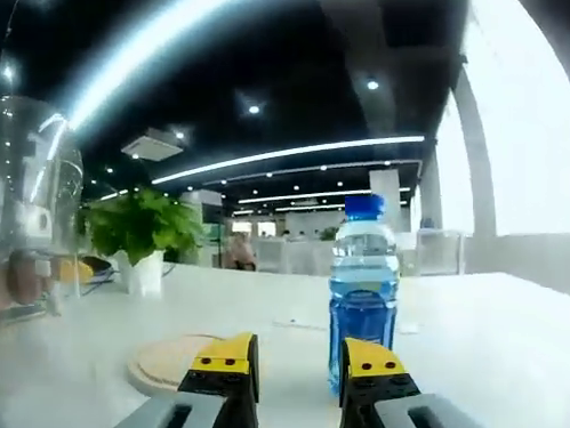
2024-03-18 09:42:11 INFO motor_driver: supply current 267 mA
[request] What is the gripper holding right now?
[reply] Nothing; its jaws are open.
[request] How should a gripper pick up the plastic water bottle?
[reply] Gently around its sides, keeping it upright.
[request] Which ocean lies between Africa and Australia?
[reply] The Indian Ocean lies between Africa and Australia.
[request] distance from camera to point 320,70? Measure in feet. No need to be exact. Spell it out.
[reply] eight feet
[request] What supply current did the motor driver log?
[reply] 267 mA
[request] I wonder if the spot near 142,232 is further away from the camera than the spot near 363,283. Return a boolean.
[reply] true
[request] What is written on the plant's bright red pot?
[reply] The pot is white, not red.
